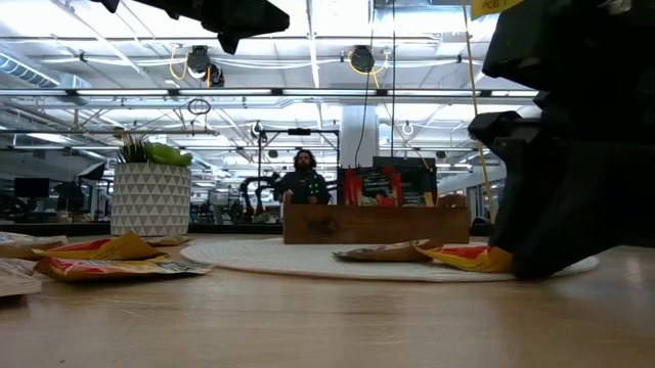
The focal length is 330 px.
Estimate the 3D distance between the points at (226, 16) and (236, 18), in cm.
1.1
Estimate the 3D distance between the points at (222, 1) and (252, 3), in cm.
3.8
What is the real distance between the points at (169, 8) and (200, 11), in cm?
4.5
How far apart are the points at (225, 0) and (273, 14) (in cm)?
5.5
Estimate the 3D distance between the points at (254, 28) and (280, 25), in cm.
3.5
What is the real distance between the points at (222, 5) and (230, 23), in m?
0.03
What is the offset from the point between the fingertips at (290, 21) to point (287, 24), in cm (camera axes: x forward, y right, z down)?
-0.6, -0.3, 0.6
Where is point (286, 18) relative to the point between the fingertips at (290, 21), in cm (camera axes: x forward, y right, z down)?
-0.9, -0.4, 0.1
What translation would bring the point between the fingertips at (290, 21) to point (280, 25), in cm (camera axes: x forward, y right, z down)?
-0.5, -1.0, 0.6
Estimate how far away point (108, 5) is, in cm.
38.1
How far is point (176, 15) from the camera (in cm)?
40.2
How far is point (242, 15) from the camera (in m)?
0.37
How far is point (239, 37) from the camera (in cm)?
41.4
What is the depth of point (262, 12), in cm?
37.8
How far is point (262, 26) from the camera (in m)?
0.40
